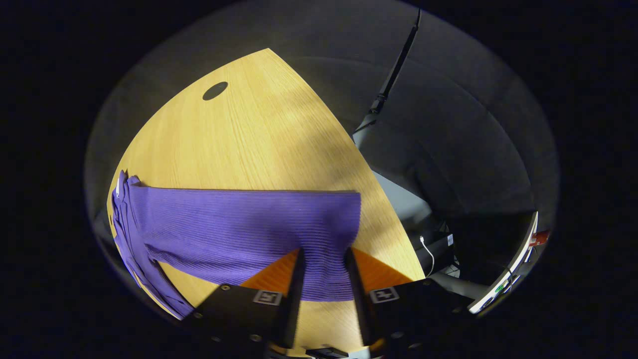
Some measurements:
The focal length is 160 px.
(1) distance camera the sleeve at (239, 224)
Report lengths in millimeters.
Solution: 147
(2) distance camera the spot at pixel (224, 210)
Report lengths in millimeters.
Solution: 151
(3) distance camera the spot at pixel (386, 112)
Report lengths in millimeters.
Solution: 589
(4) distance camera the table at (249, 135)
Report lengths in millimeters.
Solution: 169
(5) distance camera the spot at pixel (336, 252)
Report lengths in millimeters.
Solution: 139
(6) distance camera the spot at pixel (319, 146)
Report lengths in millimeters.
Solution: 164
